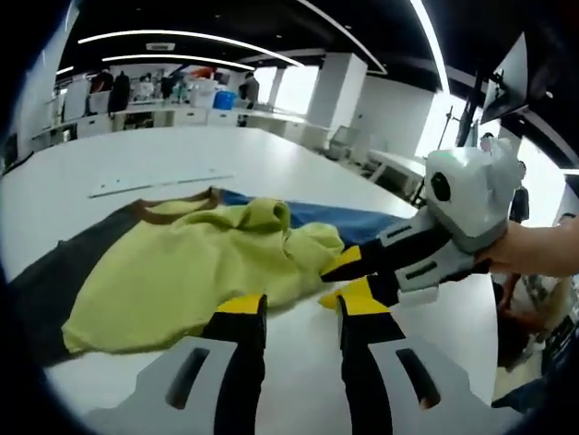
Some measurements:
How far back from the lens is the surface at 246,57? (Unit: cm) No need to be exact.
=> around 476 cm
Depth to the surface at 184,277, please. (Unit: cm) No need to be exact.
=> around 14 cm
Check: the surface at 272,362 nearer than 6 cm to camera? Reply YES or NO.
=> NO
